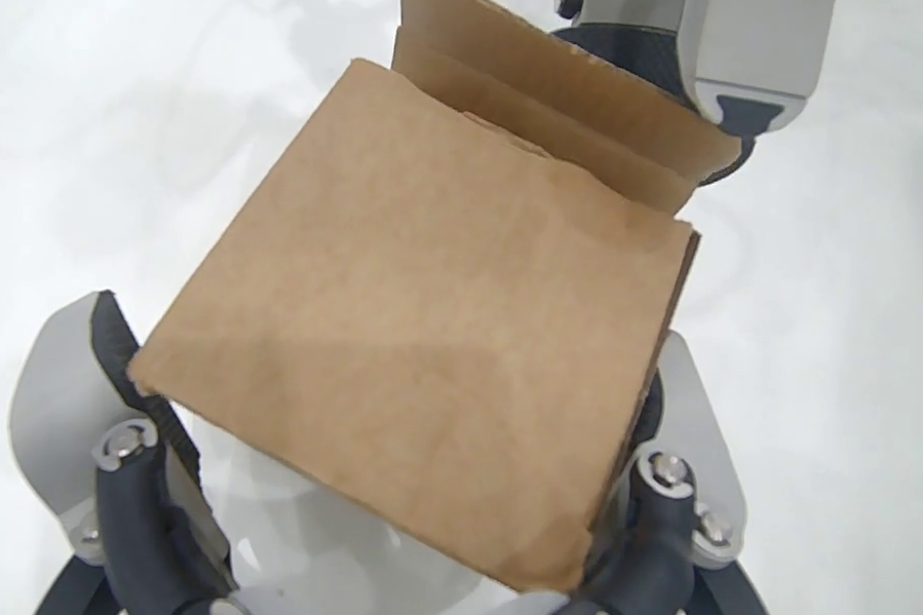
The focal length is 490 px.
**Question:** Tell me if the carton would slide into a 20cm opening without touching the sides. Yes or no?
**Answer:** yes

